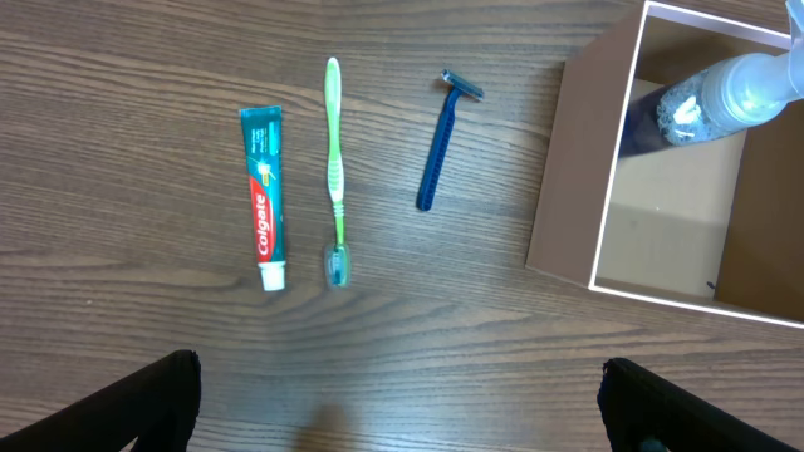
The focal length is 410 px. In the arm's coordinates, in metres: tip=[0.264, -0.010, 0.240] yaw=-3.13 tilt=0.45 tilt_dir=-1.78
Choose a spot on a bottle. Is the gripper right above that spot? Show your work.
Bottle: at (741, 92)
Where the gripper would land: (370, 261)
Gap right in the image ~ 0.208 m
Gap up in the image ~ 0.111 m
Image right, in the arm's axes = (cos(yaw), sin(yaw)) = (cos(-3.13), sin(-3.13)) = (-1.000, -0.012)
Image up, in the arm's axes = (-sin(yaw), cos(yaw)) = (0.012, -1.000)
Move = gap right * image right + gap up * image up = 0.208 * (-1.000, -0.012) + 0.111 * (0.012, -1.000) = (-0.207, -0.113) m
Target = tip + move = (0.264, -0.010) + (-0.207, -0.113) = (0.057, -0.123) m
Distance to move = sqrt((-0.207)**2 + (-0.113)**2) = 0.236 m
Lined up (within 0.02 m)? 0.236 >= 0.02, so no
